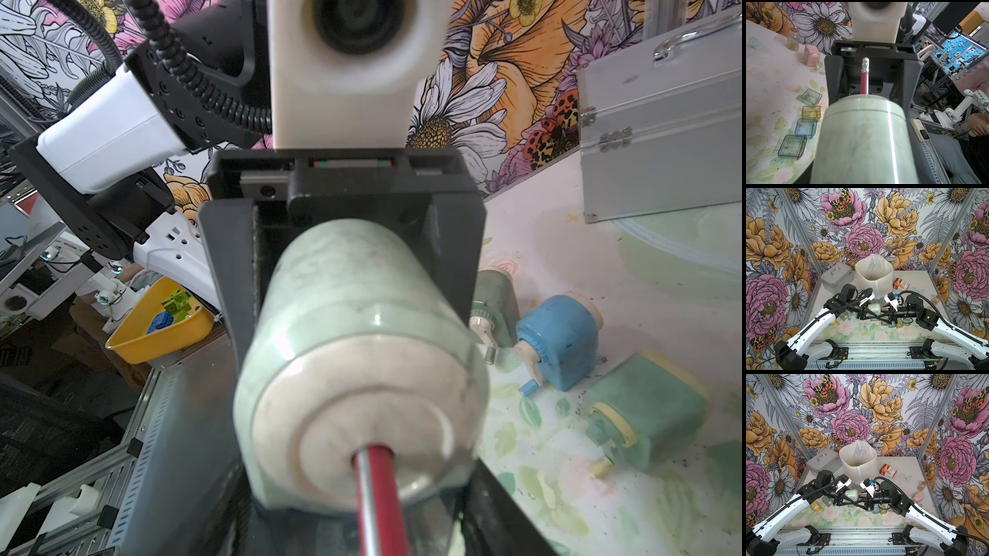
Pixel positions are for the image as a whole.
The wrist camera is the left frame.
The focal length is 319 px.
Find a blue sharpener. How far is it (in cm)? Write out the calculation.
Location: (558, 341)
Edges: (538, 306), (588, 374)
Size in the image = √((588 − 538)² + (374 − 306)²) = 84 px
Actual size ≈ 9.1 cm
Distance = focal length × actual size / size in the image = 319 × 9.1 / 84 = 34.6 cm
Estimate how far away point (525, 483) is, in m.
0.32
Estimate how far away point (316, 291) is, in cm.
6.6
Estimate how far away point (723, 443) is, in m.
0.27
